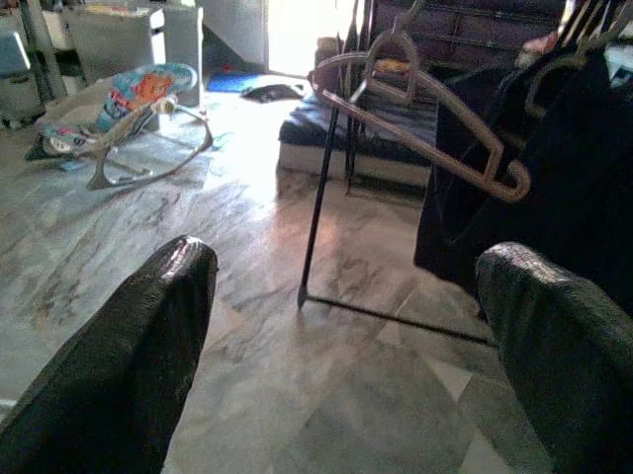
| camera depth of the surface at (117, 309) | 6.7 centimeters |
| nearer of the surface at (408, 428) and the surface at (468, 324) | the surface at (408, 428) |
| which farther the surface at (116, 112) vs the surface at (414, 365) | the surface at (116, 112) |
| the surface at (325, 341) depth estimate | 97.2 centimeters |
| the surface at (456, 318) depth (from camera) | 106.4 centimeters |
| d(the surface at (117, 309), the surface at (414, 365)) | 95.5 centimeters |
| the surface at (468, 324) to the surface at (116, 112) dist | 145.9 centimeters |
